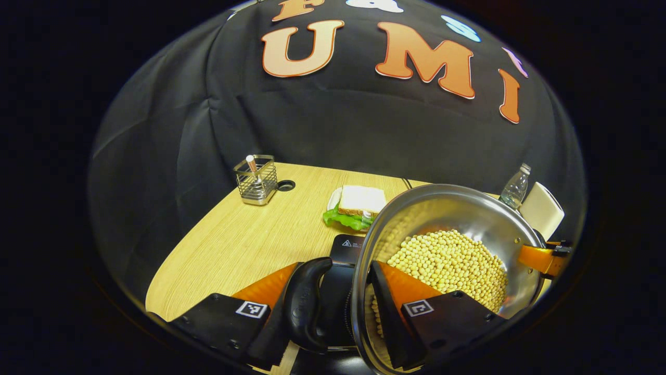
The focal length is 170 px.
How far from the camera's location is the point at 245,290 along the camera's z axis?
0.262 ft

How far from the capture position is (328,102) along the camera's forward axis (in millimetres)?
555

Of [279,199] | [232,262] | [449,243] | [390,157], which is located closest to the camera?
[449,243]

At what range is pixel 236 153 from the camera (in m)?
0.740

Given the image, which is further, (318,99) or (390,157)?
(390,157)

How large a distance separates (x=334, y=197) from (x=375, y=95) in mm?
439

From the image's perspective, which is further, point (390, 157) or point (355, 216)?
point (390, 157)

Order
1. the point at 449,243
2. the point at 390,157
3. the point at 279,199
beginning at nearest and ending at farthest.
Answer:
the point at 449,243
the point at 279,199
the point at 390,157

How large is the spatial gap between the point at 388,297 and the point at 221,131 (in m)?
0.892

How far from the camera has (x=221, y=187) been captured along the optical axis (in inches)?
29.23

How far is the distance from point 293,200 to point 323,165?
0.307 meters

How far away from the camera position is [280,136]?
70.7 centimetres

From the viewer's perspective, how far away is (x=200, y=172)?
0.614 m

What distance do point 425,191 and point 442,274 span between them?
12.0cm

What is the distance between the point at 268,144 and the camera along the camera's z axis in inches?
29.63

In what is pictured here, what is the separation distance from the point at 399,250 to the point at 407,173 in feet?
1.902

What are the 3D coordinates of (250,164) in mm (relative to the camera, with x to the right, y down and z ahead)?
(-199, -71, 363)

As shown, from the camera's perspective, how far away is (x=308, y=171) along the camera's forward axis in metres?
0.669

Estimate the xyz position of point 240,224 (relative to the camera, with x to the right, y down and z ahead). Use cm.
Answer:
(-23.7, 9.9, 37.1)

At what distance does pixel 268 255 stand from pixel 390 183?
526mm

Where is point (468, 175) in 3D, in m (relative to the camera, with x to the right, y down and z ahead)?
(0.647, -0.078, 0.604)

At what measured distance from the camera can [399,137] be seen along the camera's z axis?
0.591 metres

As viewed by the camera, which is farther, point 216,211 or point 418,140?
point 418,140
